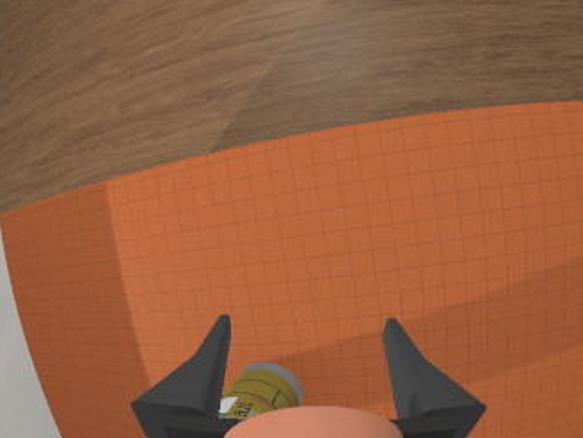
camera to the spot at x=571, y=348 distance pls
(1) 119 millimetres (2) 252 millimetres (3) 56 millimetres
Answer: (2)
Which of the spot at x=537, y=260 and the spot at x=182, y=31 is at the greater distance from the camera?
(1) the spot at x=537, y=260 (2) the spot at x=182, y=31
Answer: (2)
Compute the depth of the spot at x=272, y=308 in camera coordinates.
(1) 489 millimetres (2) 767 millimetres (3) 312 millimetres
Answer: (3)
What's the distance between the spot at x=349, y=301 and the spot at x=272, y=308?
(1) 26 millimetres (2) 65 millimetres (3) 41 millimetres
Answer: (2)
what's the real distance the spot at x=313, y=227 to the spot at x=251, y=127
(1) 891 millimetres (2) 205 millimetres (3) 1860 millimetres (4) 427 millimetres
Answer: (1)
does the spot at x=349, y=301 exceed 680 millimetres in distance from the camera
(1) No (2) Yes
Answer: (1)
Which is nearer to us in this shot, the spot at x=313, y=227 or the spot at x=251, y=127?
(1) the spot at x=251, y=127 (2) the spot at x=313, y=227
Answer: (2)
